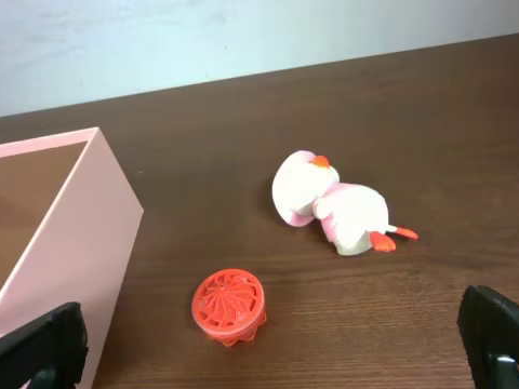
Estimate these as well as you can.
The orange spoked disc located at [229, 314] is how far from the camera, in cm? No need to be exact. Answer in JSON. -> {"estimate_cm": 24}
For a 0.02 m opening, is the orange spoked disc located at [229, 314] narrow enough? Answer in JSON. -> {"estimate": false}
